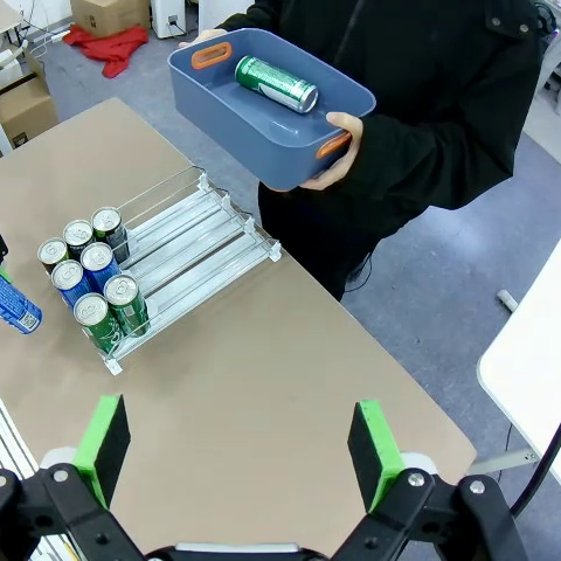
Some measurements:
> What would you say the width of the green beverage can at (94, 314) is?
4.7 cm
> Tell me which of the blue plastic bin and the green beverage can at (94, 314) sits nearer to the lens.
The blue plastic bin
